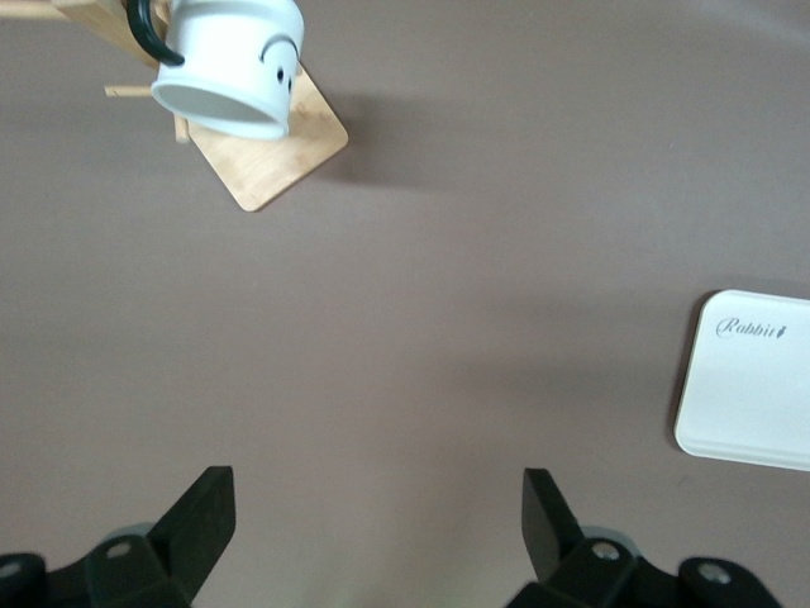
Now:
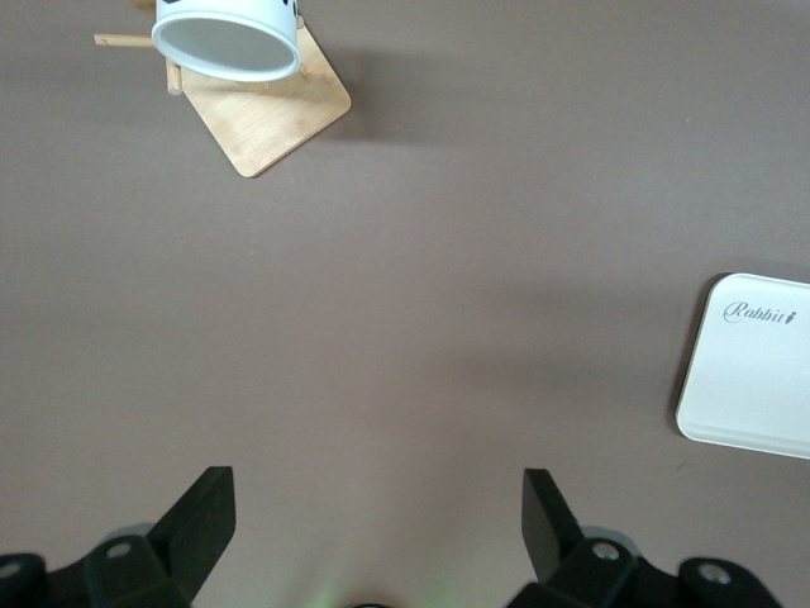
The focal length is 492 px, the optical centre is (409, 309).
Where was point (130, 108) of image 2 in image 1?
[138, 149]
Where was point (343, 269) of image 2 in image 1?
[344, 297]
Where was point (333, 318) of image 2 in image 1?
[336, 345]
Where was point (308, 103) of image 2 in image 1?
[306, 139]
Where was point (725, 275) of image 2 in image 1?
[716, 292]
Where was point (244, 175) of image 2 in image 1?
[247, 209]
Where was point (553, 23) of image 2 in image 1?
[539, 58]
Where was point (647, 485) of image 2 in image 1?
[649, 501]
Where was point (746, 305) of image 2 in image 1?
[737, 321]
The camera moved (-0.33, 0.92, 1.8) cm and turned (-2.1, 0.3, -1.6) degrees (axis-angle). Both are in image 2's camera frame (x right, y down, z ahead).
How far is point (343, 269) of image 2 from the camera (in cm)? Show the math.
Same point in image 1: (344, 297)
Lens distortion: small
Without the rotation = (344, 297) rotated by (2.1, -0.3, 1.6) degrees = (342, 277)
Shift in y = 277 - 269 = 8 px, too small to triangulate
Depth by eye ≈ 61.2 cm
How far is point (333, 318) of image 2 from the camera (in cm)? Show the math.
Same point in image 1: (336, 345)
Lens distortion: small
Without the rotation = (336, 345) rotated by (2.1, -0.3, 1.6) degrees = (333, 325)
Shift in y = 325 - 318 = 7 px, too small to triangulate
Depth by eye ≈ 62.4 cm
